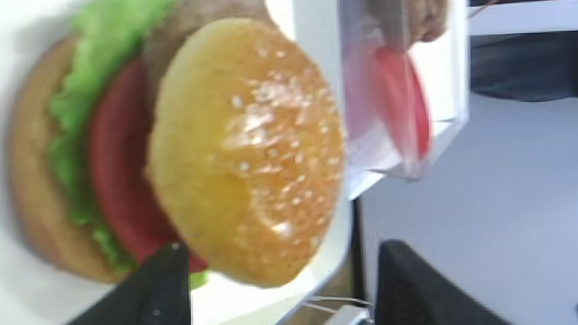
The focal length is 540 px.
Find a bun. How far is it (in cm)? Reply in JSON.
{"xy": [245, 171], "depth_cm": 15.2}
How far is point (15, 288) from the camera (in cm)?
17.2
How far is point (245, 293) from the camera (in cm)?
27.4
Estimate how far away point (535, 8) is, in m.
1.020
